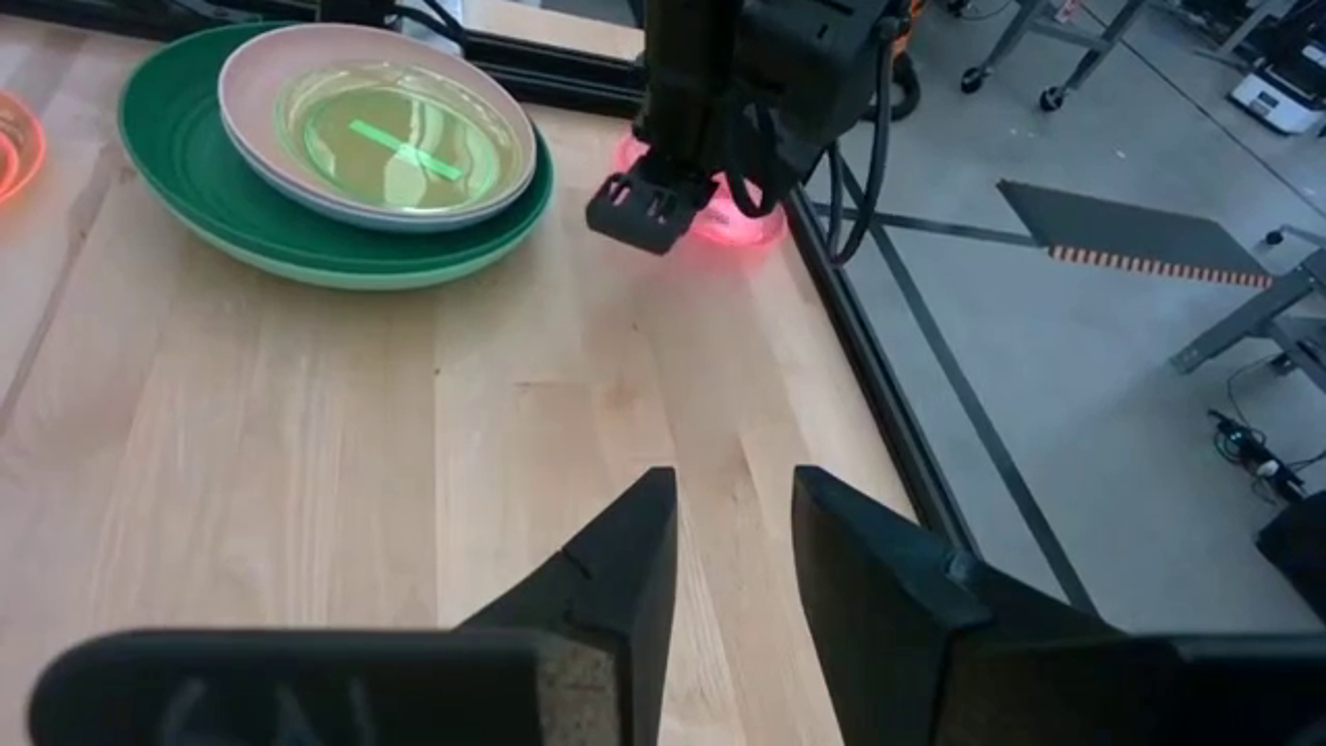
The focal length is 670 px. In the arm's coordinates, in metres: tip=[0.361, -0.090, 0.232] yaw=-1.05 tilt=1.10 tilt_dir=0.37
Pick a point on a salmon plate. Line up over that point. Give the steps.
Salmon plate: at (260, 85)
Where the gripper would land: below the picture
Offset right in the picture ≈ -0.226 m
Offset up in the picture ≈ 0.349 m
Picture right, in the arm's axes = (cos(yaw), sin(yaw)) = (cos(-1.05), sin(-1.05)) = (0.498, -0.867)
Picture up, in the arm's axes = (-sin(yaw), cos(yaw)) = (0.867, 0.498)
Move = offset right × picture right + offset up × picture up = -0.226 × (0.498, -0.867) + 0.349 × (0.867, 0.498) = (0.190, 0.370) m
Target = tip + move = (0.361, -0.090) + (0.190, 0.370) = (0.551, 0.280) m
Length of the move = √(0.190² + 0.370²) = 0.416 m
Already lined up (within 0.02 m)? 0.416 ≥ 0.02, so no
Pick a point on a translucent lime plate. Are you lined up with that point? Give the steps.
Translucent lime plate: at (396, 133)
Where the gripper would land: below the picture
Offset right in the picture ≈ -0.148 m
Offset up in the picture ≈ 0.364 m
Picture right, in the arm's axes = (cos(yaw), sin(yaw)) = (cos(-1.05), sin(-1.05)) = (0.498, -0.867)
Picture up, in the arm's axes = (-sin(yaw), cos(yaw)) = (0.867, 0.498)
Move = offset right × picture right + offset up × picture up = -0.148 × (0.498, -0.867) + 0.364 × (0.867, 0.498) = (0.242, 0.310) m
Target = tip + move = (0.361, -0.090) + (0.242, 0.310) = (0.603, 0.220) m
Length of the move = √(0.242² + 0.310²) = 0.393 m
Lined up (within 0.02 m)? 0.393 ≥ 0.02, so no
